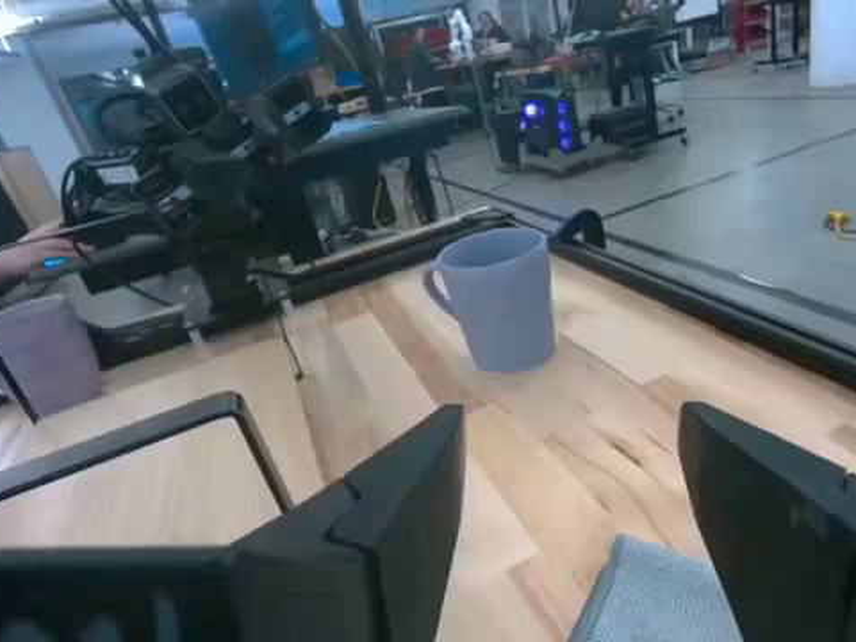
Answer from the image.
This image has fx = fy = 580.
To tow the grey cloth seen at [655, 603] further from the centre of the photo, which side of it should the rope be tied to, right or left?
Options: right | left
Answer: right
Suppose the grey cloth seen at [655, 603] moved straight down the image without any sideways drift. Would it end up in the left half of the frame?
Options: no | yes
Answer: no
